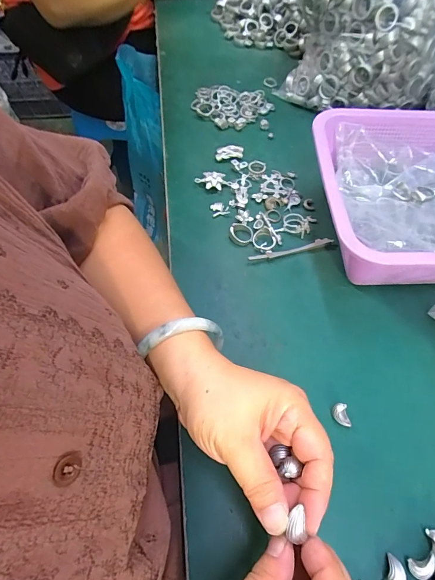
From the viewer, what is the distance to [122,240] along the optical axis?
289mm

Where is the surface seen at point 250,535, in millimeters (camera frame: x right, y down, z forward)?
(27, 184, 235)

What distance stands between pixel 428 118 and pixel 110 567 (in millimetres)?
506

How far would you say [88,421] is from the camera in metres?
0.167

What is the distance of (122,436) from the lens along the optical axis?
0.180m

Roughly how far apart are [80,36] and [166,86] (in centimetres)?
31.8

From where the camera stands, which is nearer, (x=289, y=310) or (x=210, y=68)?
(x=289, y=310)

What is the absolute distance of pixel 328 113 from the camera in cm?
39.0

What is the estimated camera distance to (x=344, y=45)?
17.78 inches

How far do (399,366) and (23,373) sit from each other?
11.71 inches

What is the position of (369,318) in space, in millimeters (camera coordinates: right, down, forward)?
(158, 30, 321)

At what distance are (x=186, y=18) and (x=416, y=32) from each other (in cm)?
49.1

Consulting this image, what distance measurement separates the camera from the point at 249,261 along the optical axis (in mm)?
366

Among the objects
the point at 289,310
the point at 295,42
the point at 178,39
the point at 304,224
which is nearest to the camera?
the point at 289,310

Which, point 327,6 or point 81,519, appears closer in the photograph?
point 81,519

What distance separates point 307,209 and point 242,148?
5.05 inches

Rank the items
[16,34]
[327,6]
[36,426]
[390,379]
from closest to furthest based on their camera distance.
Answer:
[36,426] < [390,379] < [327,6] < [16,34]

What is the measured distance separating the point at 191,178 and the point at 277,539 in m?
0.388

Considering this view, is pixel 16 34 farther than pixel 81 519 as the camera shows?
Yes

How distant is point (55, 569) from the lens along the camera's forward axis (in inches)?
5.39

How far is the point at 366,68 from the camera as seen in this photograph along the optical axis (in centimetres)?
44.6

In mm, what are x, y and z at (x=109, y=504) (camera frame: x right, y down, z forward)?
(-49, 103, 161)

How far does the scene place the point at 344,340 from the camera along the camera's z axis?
0.309 meters
